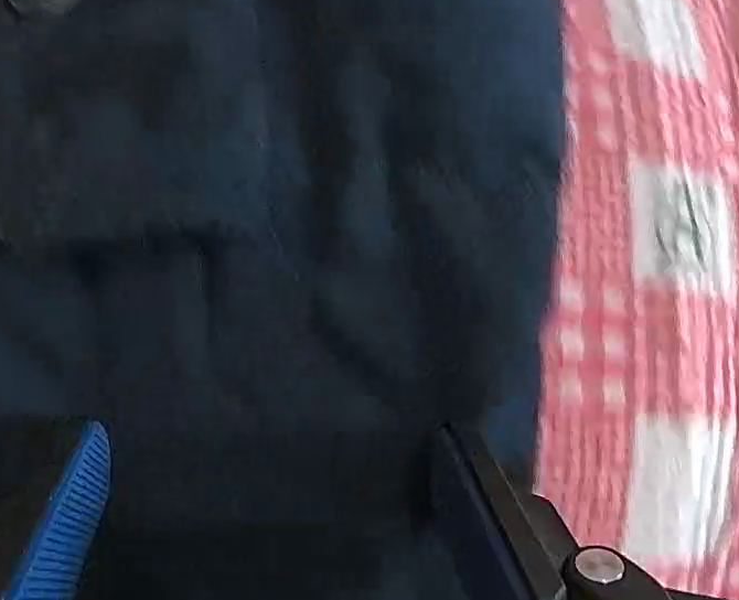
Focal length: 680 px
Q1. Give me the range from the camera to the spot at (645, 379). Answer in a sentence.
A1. The distance from the camera to the spot at (645, 379) is 0.20 metres.

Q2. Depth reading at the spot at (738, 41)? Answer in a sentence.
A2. The distance between the lens and the spot at (738, 41) is 0.25 metres.

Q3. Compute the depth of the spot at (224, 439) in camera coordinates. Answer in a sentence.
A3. Along the camera's viewing axis, the spot at (224, 439) is 0.13 metres out.

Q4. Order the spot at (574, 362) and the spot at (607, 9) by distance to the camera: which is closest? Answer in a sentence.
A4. Of the spot at (574, 362) and the spot at (607, 9), the camera is closer to the spot at (574, 362).

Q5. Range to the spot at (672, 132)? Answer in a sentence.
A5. The range from the camera to the spot at (672, 132) is 0.23 metres.

